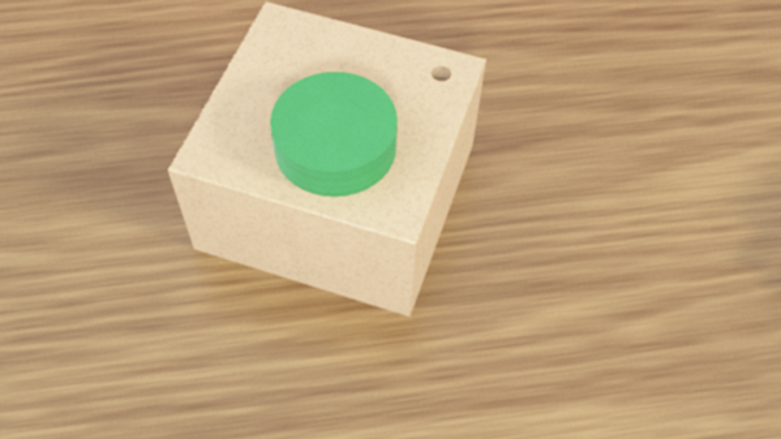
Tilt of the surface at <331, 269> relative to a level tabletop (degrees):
90 degrees
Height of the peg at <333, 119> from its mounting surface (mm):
13 millimetres
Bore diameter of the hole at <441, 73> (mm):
6 millimetres
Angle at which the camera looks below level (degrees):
58 degrees
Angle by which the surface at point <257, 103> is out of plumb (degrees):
90 degrees
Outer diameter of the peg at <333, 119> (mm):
36 millimetres
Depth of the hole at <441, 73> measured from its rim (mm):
5 millimetres
